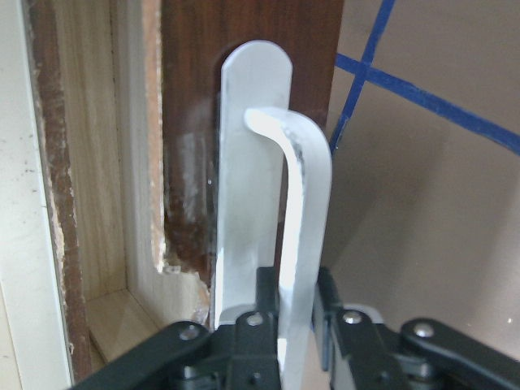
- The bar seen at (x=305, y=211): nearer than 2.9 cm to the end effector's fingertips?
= No
